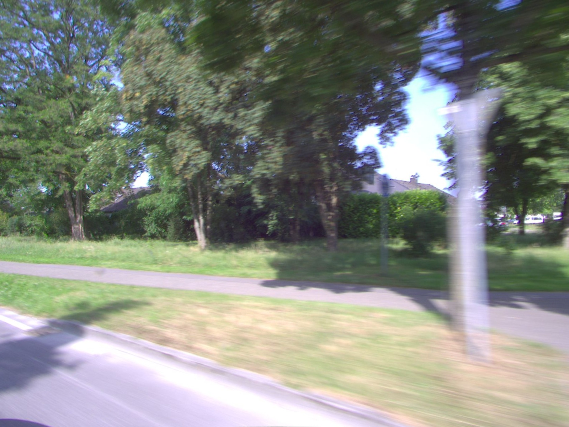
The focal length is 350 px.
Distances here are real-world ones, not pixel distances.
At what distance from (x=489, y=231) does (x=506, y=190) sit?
249 cm

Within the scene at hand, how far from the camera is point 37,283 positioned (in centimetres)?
816

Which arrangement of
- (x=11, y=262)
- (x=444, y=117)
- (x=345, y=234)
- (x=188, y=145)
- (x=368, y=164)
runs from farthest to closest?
(x=345, y=234) → (x=11, y=262) → (x=188, y=145) → (x=368, y=164) → (x=444, y=117)

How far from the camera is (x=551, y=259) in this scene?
9640 millimetres

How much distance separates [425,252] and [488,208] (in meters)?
4.37

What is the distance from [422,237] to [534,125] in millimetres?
4367

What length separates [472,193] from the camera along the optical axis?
3460 mm

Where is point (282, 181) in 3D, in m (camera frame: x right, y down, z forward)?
(-0.06, -0.99, 11.30)

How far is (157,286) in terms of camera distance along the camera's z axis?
828 centimetres

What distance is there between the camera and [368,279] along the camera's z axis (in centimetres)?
877

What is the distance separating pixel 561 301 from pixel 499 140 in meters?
6.55

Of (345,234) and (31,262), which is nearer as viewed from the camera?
(31,262)

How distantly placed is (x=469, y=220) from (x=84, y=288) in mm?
7570

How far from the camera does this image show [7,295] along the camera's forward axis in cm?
723

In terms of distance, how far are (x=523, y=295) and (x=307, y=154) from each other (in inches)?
212

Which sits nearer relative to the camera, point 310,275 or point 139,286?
point 139,286

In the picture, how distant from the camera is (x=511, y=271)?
9228 mm

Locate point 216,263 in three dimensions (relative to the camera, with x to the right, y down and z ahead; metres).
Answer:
(-2.39, 1.68, 12.08)

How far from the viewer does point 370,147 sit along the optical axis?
9.50m

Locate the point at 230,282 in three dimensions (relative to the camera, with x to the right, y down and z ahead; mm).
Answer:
(-1405, 1712, 8968)

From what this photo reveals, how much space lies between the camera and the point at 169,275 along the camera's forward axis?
10.2 metres

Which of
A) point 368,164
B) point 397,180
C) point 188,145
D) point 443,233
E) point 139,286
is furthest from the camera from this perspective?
point 397,180

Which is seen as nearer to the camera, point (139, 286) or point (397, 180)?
point (139, 286)
